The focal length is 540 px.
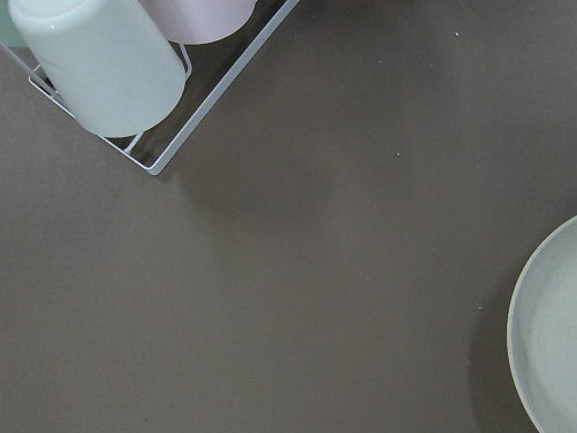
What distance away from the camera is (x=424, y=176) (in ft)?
1.310

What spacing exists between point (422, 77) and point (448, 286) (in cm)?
16.3

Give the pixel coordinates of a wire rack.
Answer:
(154, 161)

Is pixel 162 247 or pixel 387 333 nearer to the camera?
pixel 387 333

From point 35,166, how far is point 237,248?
0.175 metres

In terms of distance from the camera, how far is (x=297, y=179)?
407 millimetres

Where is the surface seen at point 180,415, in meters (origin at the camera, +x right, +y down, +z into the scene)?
(-0.076, 0.139, 0.373)

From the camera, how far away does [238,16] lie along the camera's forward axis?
34.5 cm

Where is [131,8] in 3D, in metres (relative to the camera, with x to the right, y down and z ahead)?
(-0.083, -0.110, 0.292)

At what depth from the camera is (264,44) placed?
0.436 m

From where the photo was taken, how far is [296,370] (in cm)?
37.3

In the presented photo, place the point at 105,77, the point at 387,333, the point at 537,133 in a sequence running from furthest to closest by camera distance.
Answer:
the point at 537,133 → the point at 387,333 → the point at 105,77

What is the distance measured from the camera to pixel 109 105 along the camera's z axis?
0.311 meters

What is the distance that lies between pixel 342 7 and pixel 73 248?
283 mm

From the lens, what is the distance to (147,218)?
40.9 centimetres

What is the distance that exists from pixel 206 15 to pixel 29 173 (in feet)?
0.658

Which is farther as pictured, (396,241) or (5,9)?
(396,241)

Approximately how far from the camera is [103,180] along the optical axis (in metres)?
0.420
